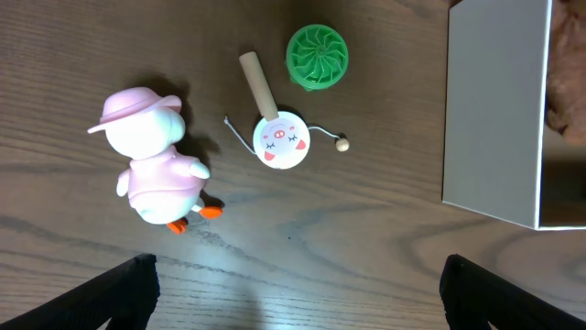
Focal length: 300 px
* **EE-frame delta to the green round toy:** Right by 1.9 centimetres, then up by 4.5 centimetres, then forward by 18.1 centimetres.
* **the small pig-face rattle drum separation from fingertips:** 17.2 centimetres.
